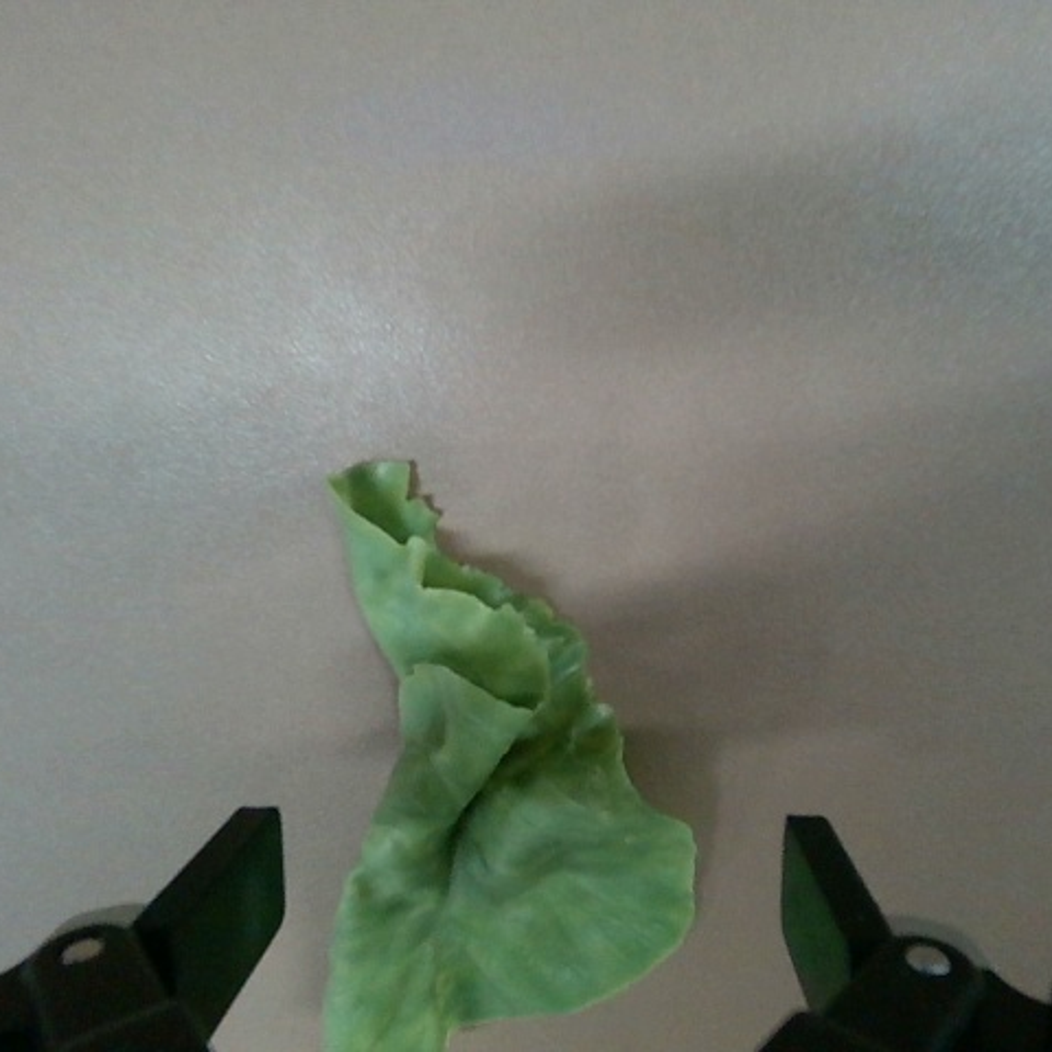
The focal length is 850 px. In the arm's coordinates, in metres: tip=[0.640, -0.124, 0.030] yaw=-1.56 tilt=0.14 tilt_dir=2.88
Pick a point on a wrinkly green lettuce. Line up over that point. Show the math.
Wrinkly green lettuce: at (520, 886)
Where the gripper would land: (539, 823)
Gap right in the image ≈ -0.006 m
Gap up in the image ≈ -0.021 m
Image right, in the arm's axes = (cos(yaw), sin(yaw)) = (cos(-1.56), sin(-1.56)) = (0.011, -1.000)
Image up, in the arm's axes = (-sin(yaw), cos(yaw)) = (1.000, 0.011)
Move = gap right × image right + gap up × image up = -0.006 × (0.011, -1.000) + (-0.021) × (1.000, 0.011) = (-0.021, 0.006) m
New position = tip + move = (0.640, -0.124) + (-0.021, 0.006) = (0.619, -0.118) m
Length of the move = √((-0.021)² + 0.006²) = 0.022 m
Lined up to begin with (within 0.02 m)? 0.022 ≥ 0.02, so no
